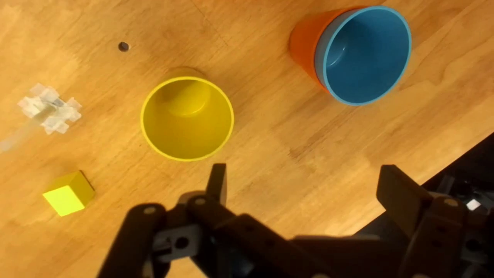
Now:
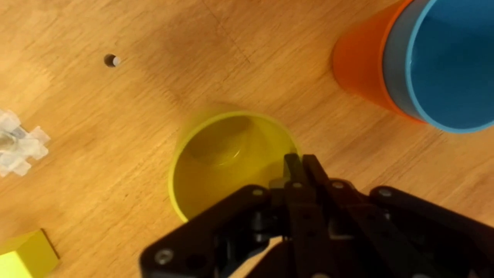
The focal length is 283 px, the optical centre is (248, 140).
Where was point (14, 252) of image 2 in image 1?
[67, 186]
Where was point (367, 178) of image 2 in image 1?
[316, 128]
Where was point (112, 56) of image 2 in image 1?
[124, 44]
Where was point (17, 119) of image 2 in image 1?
[56, 92]
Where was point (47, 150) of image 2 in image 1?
[80, 115]
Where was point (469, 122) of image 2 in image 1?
[364, 98]
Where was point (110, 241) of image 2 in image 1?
[130, 177]
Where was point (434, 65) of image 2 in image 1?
[358, 52]
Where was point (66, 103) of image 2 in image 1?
[92, 80]
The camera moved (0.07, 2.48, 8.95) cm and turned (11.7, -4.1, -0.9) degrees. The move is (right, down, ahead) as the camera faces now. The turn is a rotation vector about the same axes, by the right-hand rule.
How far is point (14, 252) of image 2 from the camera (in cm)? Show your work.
In image 1: (67, 186)
Lens distortion: small
With the camera's turn undone = (67, 186) rotated by (-11.7, 4.1, 0.9) degrees = (84, 242)
Parallax in x = 84 − 14 = 70 px
Pixels from centre = 84 − 248 = -164 px
Depth = (focal length × move right − pixels from centre × move ahead) ÷ parallax = (283 × 0.07 − (-164) × 8.95) ÷ 70 = (19.81 − (-1467.8)) ÷ 70 = 1487.61 ÷ 70 = 21.3 cm
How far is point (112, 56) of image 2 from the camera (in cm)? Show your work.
In image 1: (124, 44)
Lens distortion: small
With the camera's turn undone = (124, 44) rotated by (-11.7, 4.1, 0.9) degrees = (153, 105)
Parallax in y = 105 − 56 = 49 px
Pixels from centre = 105 − 140 = -35 px
Depth = (focal length × move down − pixels from centre × move ahead) ÷ parallax = (283 × 2.48 − (-35) × 8.95) ÷ 49 = (701.84 − (-313.25)) ÷ 49 = 1015.09 ÷ 49 = 20.7 cm
